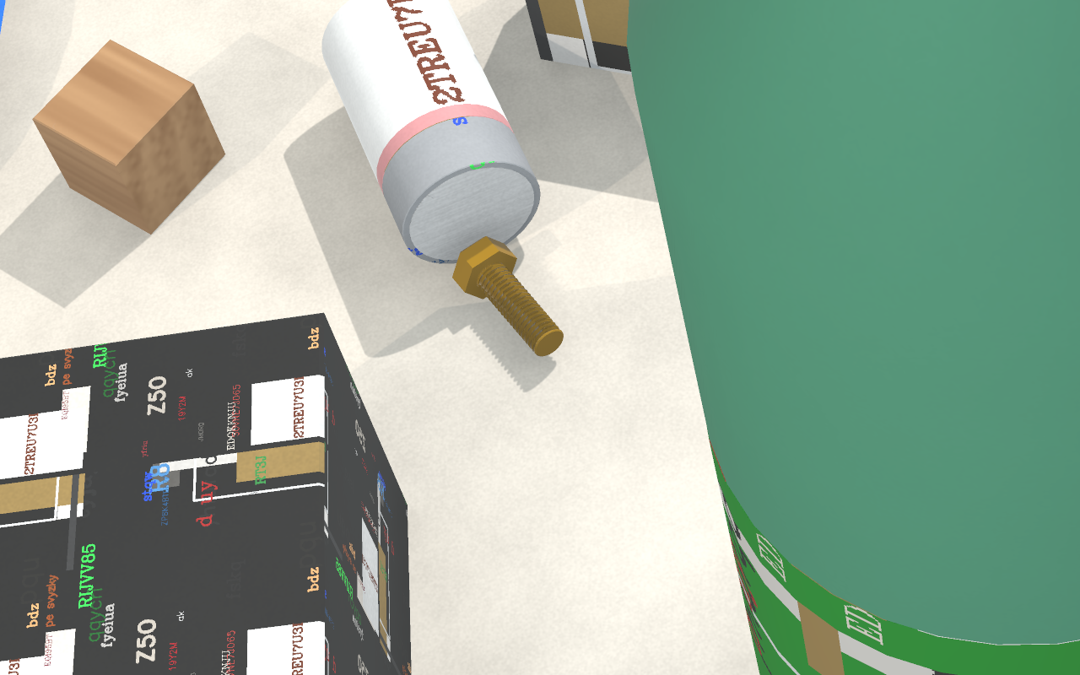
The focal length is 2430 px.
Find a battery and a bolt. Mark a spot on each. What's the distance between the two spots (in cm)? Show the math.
Battery: at (429, 126), depth ≈ 54.2 cm
Bolt: at (506, 293), depth ≈ 54.2 cm
Gap across the image ≈ 4.1 cm
Depth gap = 54.2 − 54.2 = 0.0 cm
Total distance = √(gap across the image² + depth gap²) = √(4.1² + 0.0²) = 4.1 cm
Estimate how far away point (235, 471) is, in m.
0.448
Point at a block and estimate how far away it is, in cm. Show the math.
Position in the image: (130, 136)
Opposite edges: (71, 79), (190, 190)
Size in the image = √((190 − 71)² + (190 − 79)²) = 163 px
Real size ≈ 3.8 cm
Distance from the camera = focal length × real size ÷ size in the image = 2430 × 3.8 ÷ 163 = 56.7 cm
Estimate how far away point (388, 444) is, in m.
0.537
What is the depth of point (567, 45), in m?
0.581
